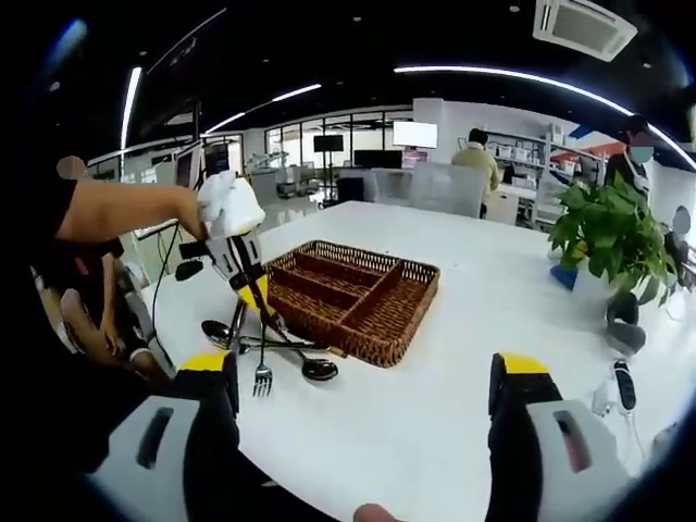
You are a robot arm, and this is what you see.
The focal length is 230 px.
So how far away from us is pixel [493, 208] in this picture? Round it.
239 centimeters
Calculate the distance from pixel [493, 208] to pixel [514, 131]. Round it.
306 centimeters
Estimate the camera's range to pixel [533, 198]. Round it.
220 centimeters
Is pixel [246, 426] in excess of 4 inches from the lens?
yes
